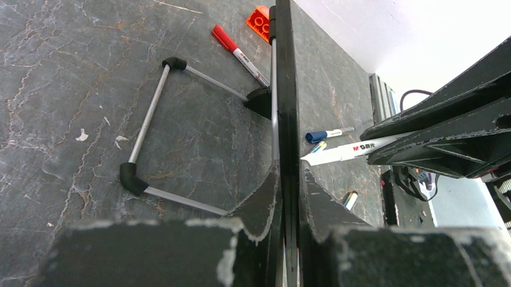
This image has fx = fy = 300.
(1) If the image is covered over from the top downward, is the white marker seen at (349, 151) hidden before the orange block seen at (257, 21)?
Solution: no
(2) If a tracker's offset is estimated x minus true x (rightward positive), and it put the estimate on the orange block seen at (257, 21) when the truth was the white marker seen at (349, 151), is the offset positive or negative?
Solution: negative
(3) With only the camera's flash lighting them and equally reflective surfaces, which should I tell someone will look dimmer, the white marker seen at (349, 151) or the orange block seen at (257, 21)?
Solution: the orange block
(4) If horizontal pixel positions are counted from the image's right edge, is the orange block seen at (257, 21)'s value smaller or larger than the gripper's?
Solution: larger
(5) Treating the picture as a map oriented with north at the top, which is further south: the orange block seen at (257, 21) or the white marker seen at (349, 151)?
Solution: the white marker
